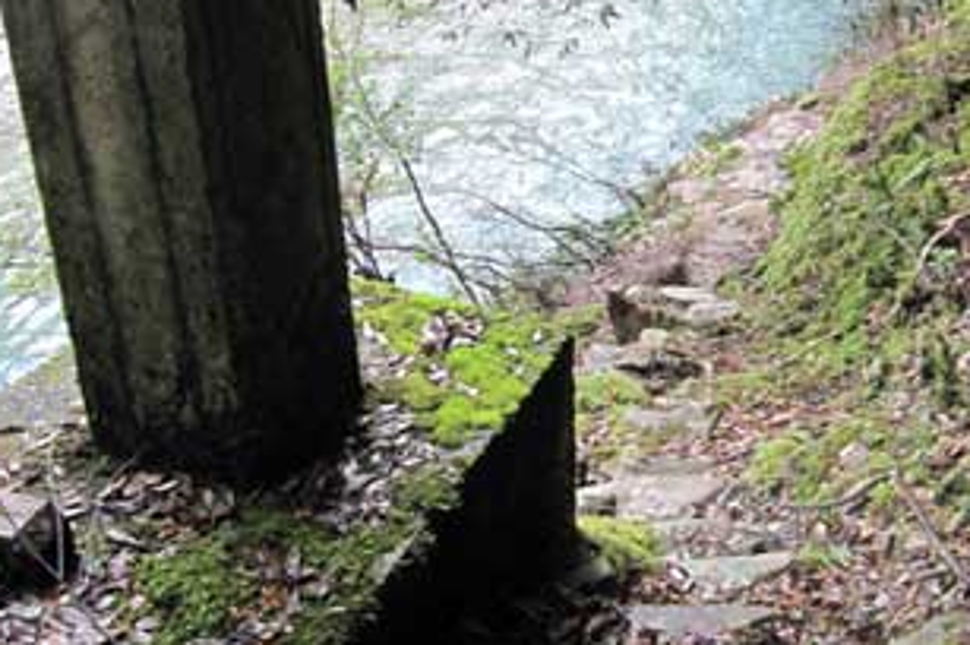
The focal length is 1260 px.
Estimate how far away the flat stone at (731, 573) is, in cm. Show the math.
Edges: (683, 568), (792, 560)
Actual size ≈ 35.1 cm
Size in pixels = sqrt((792 - 683)^2 + (568 - 560)^2) = 109 px
Depth = focal length * actual size / size in pixels = 1260 * 35.1 / 109 = 405.7 cm
